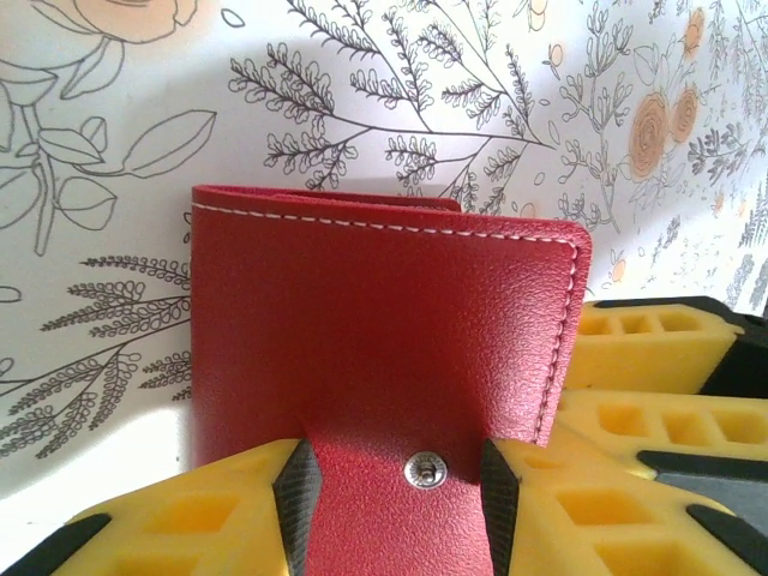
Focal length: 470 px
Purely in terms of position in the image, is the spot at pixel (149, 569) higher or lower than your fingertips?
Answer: lower
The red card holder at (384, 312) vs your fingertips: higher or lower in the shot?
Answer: higher
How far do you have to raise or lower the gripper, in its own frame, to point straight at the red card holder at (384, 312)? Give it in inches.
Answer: 1.2 up
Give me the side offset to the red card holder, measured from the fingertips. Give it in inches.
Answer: 0.1 left
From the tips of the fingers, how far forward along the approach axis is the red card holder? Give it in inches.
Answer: 0.2
